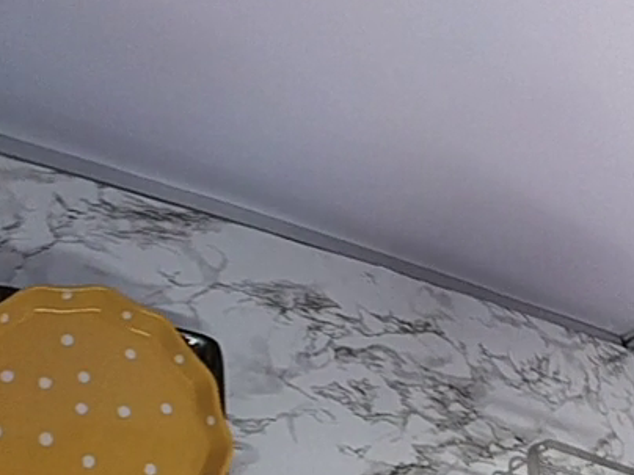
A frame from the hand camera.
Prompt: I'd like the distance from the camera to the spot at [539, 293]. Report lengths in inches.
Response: 28.8

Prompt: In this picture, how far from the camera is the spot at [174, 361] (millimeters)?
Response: 352

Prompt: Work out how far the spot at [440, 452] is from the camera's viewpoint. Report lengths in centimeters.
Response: 47.9

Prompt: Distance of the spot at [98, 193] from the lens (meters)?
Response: 0.445

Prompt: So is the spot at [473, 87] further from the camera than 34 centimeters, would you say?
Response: yes

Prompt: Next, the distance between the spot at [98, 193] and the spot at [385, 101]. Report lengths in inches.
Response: 10.4

